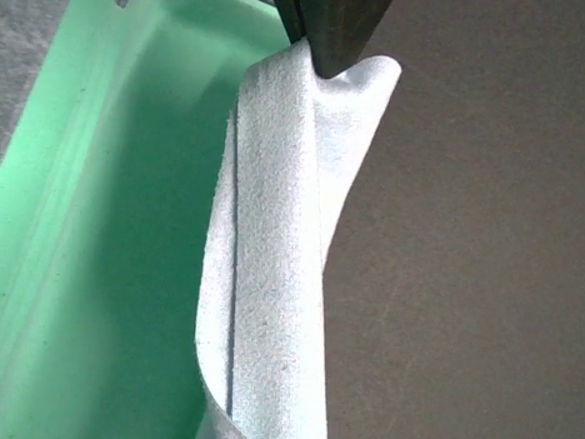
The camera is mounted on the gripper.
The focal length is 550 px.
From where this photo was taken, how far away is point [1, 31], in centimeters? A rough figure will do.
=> Approx. 7 centimeters
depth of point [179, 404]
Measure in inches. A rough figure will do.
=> Approx. 6 inches
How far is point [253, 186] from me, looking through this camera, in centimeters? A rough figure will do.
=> Approx. 11 centimeters
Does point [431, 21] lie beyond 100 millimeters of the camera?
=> Yes
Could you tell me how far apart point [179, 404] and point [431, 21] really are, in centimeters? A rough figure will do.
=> Approx. 15 centimeters
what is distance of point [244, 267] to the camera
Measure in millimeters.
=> Approx. 108 millimeters
